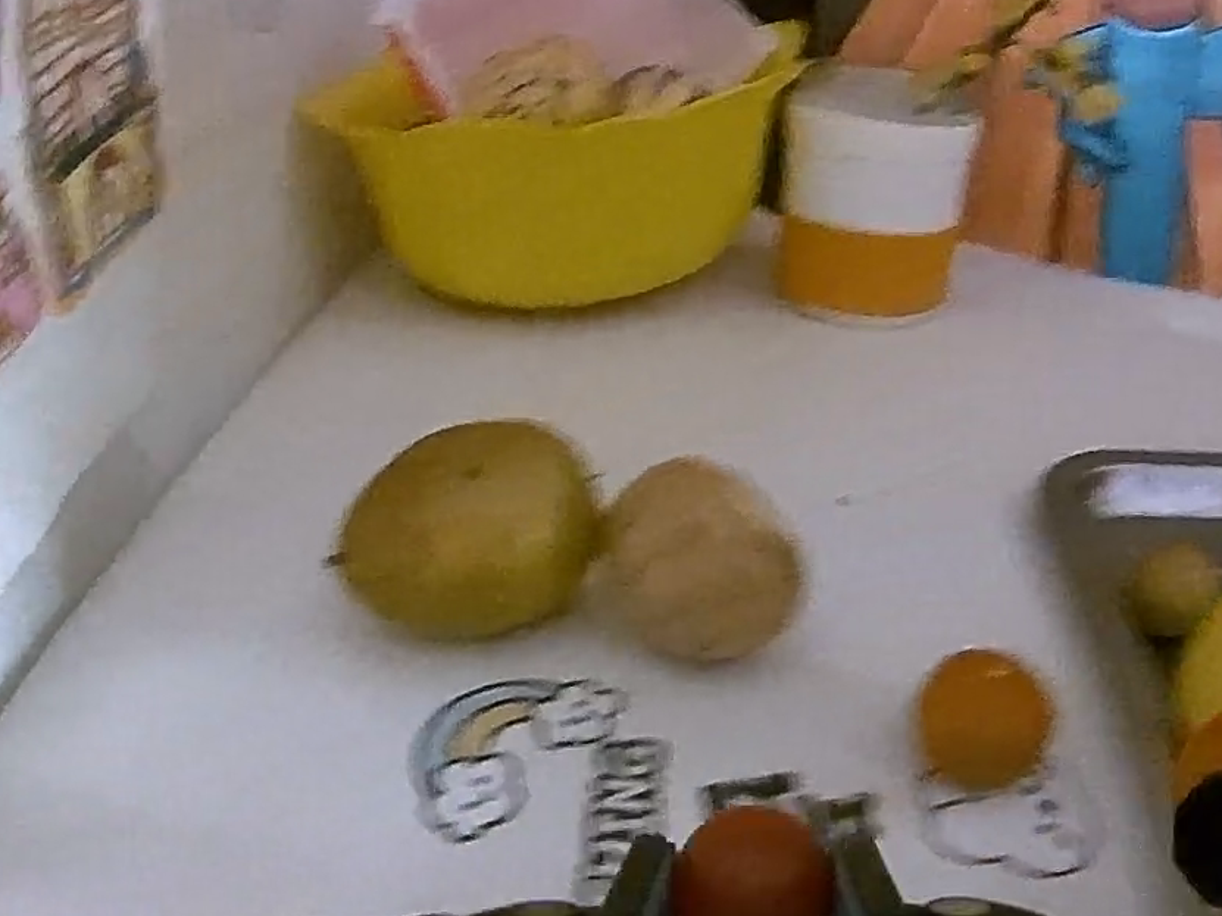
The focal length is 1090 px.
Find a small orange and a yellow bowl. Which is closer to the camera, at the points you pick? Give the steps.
Small orange: at (981, 716), depth ≈ 23.5 cm
Yellow bowl: at (491, 212), depth ≈ 39.5 cm
Compare the depths: 23.5 < 39.5
Answer: small orange
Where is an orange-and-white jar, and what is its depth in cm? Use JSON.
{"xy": [875, 171], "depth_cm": 42.4}
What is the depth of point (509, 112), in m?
0.364
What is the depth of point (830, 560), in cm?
31.9
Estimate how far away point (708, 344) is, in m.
0.437
